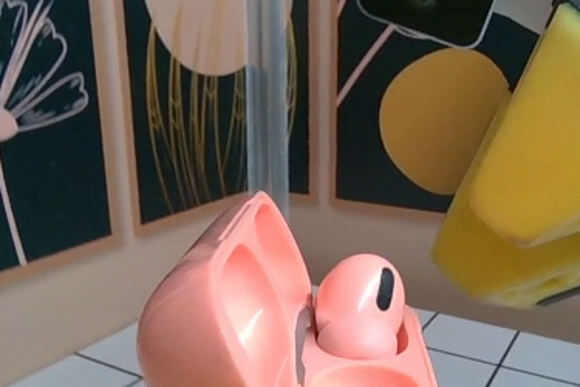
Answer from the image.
**If the flipped-up lid were pushed to the earbud, would it move closer to the viewer or farther from the viewer?
Options: farther | closer**
farther

**Imagine someone sliding the flipped-up lid over to the earbud. Right or left, in the image?
Options: left | right**
right

**Does the earbud have a width smaller than 3.6 centimetres?
Options: No | Yes**
Yes

